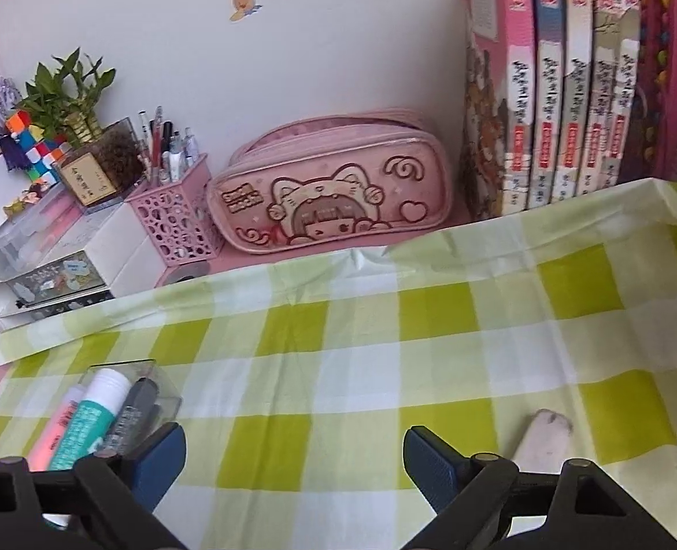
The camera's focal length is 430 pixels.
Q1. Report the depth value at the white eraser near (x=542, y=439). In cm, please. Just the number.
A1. 18.9

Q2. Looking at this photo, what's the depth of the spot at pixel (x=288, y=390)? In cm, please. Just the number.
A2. 27.7

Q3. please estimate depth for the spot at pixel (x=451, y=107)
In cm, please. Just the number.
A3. 39.4

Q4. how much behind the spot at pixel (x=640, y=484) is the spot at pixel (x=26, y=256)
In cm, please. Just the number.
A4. 19.3

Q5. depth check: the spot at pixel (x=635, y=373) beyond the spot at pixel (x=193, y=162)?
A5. Nope

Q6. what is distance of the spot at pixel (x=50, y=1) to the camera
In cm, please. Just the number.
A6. 32.2

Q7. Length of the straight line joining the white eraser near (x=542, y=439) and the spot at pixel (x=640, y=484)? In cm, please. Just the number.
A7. 6.2

